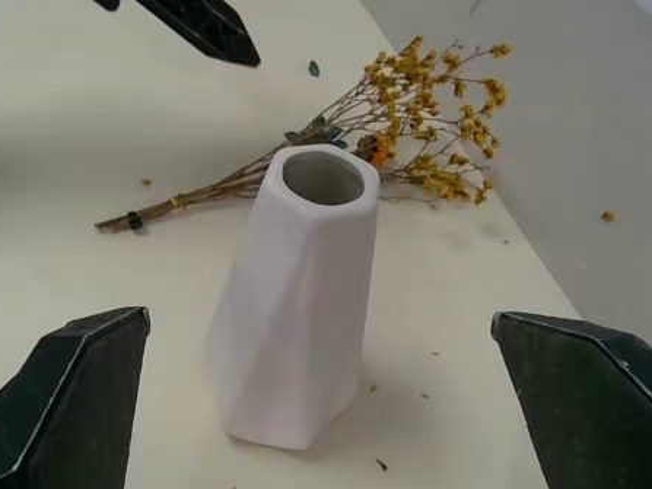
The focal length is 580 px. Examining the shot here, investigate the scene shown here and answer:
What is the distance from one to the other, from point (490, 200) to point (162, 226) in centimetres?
25.1

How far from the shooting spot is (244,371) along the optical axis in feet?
0.820

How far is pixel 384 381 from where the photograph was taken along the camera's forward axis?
1.052ft

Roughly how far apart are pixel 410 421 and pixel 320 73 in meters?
0.335

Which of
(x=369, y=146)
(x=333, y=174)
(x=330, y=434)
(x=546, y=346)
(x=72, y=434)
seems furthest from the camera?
(x=369, y=146)

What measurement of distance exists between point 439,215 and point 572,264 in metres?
0.101

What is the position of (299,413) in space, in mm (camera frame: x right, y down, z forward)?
(-12, 77, 260)

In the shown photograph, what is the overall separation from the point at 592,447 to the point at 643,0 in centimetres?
83.2

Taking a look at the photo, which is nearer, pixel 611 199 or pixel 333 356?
pixel 333 356

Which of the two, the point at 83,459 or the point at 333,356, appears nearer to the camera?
the point at 83,459

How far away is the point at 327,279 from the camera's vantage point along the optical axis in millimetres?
214

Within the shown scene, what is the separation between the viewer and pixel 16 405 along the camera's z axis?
0.061m

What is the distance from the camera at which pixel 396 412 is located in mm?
310

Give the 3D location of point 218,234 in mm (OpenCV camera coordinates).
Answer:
(-71, -7, 372)

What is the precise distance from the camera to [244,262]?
0.749 feet

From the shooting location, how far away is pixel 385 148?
42.5 cm

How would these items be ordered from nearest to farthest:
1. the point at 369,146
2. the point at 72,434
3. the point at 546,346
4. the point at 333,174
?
the point at 72,434
the point at 546,346
the point at 333,174
the point at 369,146

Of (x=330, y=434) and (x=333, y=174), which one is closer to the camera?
(x=333, y=174)

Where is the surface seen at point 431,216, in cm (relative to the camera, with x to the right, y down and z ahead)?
(7.6, -2.0, 43.2)

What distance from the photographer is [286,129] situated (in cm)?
46.2

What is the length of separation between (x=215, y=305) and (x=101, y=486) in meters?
0.261

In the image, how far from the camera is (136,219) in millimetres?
357
